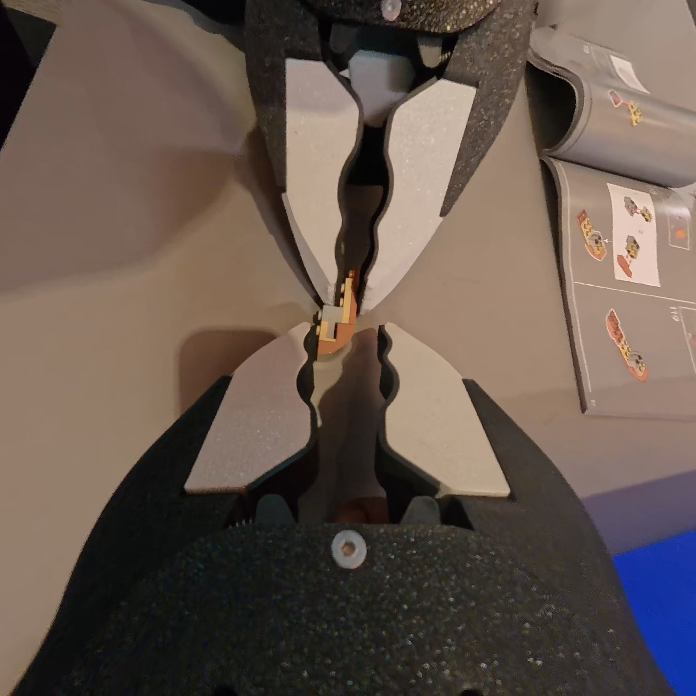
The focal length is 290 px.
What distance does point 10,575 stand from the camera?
105 millimetres

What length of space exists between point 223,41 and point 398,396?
0.246 meters

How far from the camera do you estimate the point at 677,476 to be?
18.3 cm

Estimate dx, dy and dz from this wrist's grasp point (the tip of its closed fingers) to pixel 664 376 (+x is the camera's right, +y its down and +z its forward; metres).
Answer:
(0.215, 0.029, 0.054)

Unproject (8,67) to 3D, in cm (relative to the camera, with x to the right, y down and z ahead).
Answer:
(-17.2, -14.2, 14.8)

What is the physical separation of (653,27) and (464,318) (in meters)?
0.446

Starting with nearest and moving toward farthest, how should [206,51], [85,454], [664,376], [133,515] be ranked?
[133,515] → [85,454] → [206,51] → [664,376]

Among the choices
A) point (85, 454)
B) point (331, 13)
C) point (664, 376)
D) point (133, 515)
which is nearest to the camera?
point (133, 515)

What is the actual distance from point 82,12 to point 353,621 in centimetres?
30.0

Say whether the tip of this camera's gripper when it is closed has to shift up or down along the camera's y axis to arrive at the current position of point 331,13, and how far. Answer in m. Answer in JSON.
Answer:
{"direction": "up", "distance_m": 0.093}

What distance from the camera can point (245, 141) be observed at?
170 millimetres

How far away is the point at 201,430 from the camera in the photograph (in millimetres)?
75

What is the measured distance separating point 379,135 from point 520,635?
0.181m

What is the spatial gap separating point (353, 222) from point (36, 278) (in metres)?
0.154

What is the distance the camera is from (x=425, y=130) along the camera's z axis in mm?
105

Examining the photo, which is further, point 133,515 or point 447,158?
point 447,158

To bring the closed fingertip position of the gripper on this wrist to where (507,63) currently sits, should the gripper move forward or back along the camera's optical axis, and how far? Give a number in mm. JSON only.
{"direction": "back", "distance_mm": 49}

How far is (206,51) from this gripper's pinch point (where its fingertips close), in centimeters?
19.4

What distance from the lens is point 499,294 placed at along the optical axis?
18.5cm

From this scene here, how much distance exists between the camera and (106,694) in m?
0.036

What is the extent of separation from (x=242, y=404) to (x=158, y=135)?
0.550 ft

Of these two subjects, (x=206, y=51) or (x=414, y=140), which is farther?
(x=206, y=51)

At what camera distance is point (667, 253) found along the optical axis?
22.3 cm

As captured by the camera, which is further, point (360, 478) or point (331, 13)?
point (360, 478)

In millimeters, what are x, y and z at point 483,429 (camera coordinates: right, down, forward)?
(36, 22, 77)

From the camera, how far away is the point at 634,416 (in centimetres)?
18.5

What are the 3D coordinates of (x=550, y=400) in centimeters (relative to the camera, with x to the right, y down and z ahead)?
(12.2, 3.2, 17.5)
